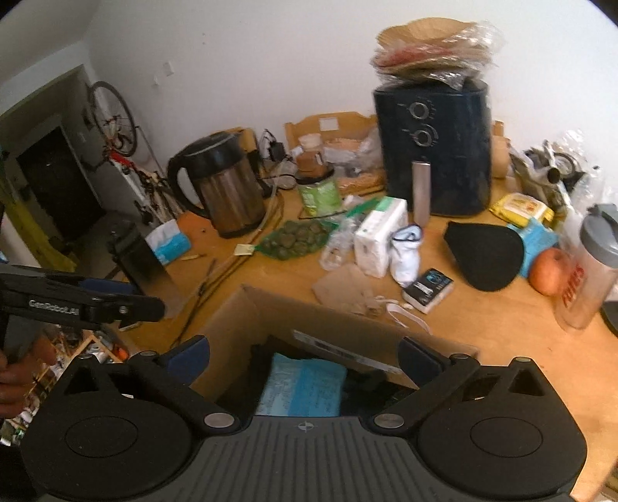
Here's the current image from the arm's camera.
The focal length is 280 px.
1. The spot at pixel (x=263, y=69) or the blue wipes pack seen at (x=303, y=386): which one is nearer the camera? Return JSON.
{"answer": "blue wipes pack seen at (x=303, y=386)"}
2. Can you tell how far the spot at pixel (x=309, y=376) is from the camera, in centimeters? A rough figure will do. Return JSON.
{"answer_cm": 28}
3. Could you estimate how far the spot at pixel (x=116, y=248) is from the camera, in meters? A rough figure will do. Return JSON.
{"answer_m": 0.45}
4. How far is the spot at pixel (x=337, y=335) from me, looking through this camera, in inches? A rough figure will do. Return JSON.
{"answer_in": 11}
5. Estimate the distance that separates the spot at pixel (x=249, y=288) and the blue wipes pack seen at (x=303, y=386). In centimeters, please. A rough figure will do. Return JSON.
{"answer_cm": 12}
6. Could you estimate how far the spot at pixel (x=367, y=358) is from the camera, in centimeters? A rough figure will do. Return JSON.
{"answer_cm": 27}
